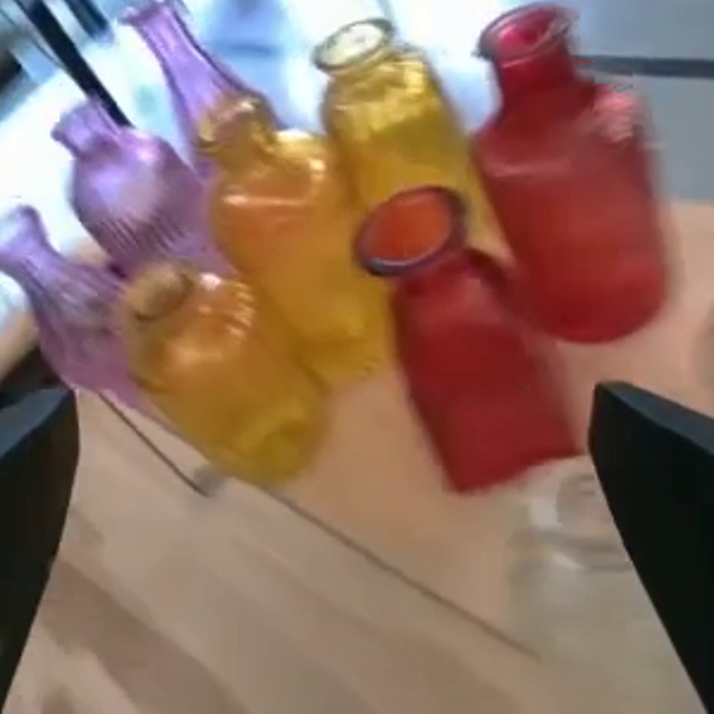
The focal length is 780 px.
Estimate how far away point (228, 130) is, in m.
0.295
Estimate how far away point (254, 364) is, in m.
0.303
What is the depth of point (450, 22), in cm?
249.4
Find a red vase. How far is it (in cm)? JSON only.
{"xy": [476, 357], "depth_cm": 24.4}
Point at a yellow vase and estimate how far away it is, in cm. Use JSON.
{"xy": [237, 392], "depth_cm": 30.0}
